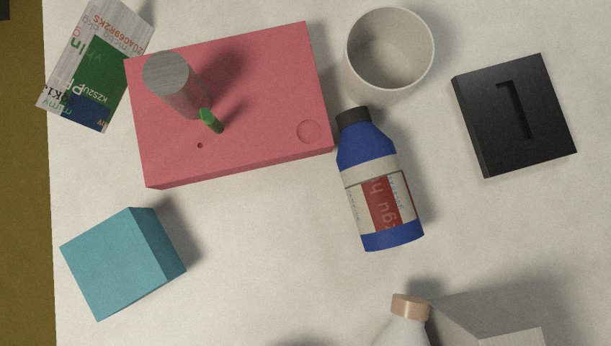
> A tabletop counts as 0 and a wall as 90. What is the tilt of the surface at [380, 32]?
about 87 deg
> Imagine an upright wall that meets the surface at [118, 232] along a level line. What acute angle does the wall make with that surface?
about 90 deg
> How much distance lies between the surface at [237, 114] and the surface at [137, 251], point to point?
about 5.4 in
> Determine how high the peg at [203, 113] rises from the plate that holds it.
about 1.8 in
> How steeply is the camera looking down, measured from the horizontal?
about 84 deg
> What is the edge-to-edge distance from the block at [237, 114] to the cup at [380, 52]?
about 0.9 in
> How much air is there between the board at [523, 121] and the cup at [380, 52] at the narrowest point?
about 1.5 in
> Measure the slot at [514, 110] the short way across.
about 0.7 in
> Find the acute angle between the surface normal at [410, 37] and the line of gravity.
about 88 deg
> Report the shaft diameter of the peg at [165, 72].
about 1.3 in
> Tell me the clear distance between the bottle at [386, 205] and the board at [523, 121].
about 3.2 in
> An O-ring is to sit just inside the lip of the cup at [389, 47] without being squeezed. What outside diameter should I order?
about 2.7 in
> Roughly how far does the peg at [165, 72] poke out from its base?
about 2.6 in
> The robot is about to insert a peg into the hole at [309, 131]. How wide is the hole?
about 0.9 in
